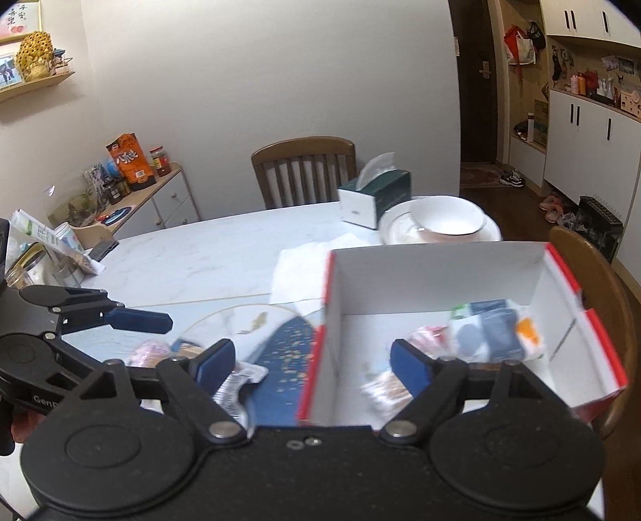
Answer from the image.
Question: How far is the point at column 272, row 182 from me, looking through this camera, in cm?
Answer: About 129.7 centimeters

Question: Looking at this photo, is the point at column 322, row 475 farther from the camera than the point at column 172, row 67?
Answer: Nope

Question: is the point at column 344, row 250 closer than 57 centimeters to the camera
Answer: Yep

